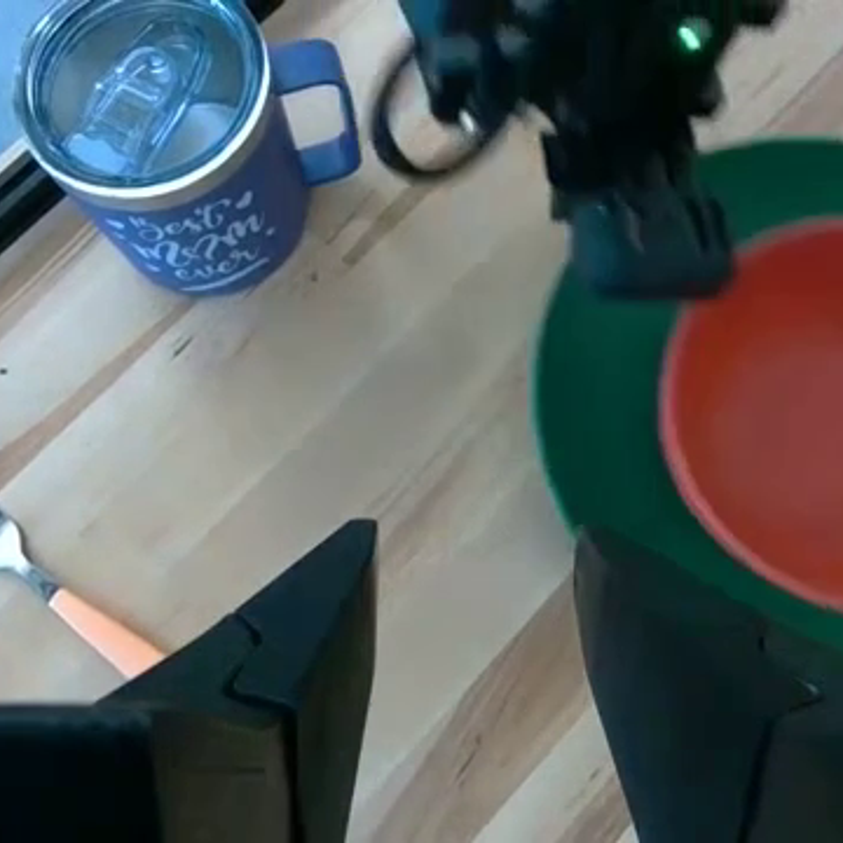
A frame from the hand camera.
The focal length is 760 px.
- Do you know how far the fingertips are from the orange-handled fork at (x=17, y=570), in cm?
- approx. 32.3 cm
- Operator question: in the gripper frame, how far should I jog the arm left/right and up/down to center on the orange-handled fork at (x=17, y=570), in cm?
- 20.2 cm to the left / 13.0 cm down
